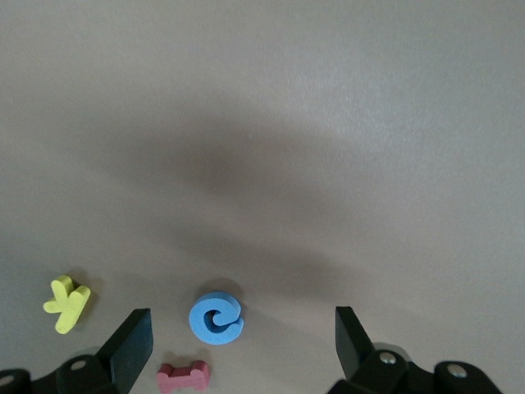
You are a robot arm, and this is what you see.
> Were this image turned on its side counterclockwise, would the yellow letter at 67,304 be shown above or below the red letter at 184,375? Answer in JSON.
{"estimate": "below"}
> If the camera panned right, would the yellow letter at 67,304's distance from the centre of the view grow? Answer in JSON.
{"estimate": "yes"}
